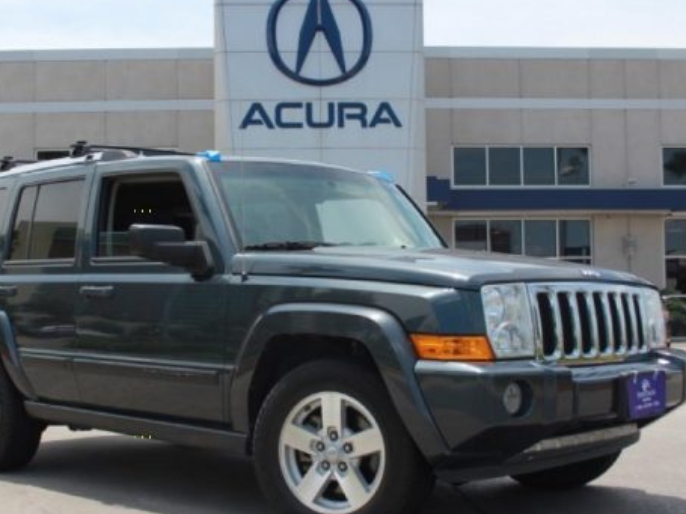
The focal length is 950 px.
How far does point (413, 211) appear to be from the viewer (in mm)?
6283

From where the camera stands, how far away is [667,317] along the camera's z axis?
18.6 feet

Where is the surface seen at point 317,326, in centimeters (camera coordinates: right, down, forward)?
(-12, 34, 457)

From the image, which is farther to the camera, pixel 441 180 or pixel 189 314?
pixel 441 180

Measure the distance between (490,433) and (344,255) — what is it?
1214 millimetres

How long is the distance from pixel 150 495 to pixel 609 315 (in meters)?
3.01

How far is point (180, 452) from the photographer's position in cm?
743

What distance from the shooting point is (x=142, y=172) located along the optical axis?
5.72m

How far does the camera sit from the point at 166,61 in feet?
81.4

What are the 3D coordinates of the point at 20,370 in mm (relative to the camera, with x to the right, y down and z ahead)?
(-2136, 749, 6192)

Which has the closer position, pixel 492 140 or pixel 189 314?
pixel 189 314

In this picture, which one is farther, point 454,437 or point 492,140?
point 492,140

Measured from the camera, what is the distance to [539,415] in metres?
4.21

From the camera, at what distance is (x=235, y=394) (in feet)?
16.1

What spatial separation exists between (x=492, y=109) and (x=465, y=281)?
21338 mm

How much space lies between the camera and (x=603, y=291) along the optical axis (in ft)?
16.3

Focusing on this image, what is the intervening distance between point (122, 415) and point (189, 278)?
1007mm

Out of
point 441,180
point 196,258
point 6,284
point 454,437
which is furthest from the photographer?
point 441,180

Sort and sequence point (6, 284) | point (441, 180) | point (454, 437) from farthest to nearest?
point (441, 180)
point (6, 284)
point (454, 437)

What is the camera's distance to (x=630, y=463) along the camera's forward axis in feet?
22.6

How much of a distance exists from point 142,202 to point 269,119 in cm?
1589

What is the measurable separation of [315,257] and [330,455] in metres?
1.00

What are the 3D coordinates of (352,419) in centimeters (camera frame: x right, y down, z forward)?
(4, 79, 457)
